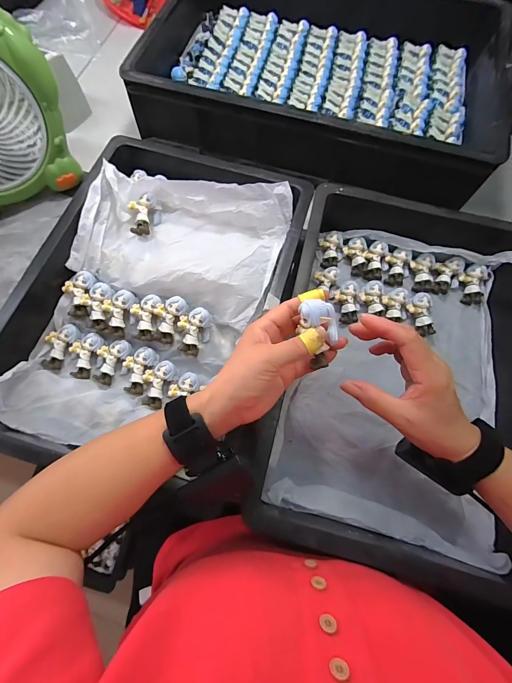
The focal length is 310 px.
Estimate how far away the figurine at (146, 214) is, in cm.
44.4
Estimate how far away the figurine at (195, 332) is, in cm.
41.0
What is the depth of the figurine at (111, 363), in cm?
41.9
